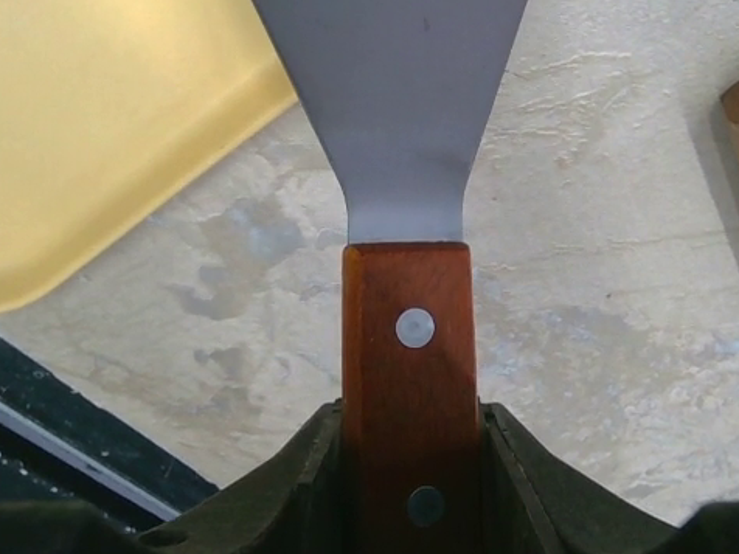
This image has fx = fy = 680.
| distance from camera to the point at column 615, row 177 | 8.2 inches. |
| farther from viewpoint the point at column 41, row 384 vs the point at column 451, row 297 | The point at column 41, row 384. |
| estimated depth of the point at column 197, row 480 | 11.6 inches. |
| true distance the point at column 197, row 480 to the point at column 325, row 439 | 8.0 inches. |
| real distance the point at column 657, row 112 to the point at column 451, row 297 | 4.6 inches. |
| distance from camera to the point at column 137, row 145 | 7.1 inches. |
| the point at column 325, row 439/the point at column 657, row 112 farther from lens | The point at column 657, row 112. |
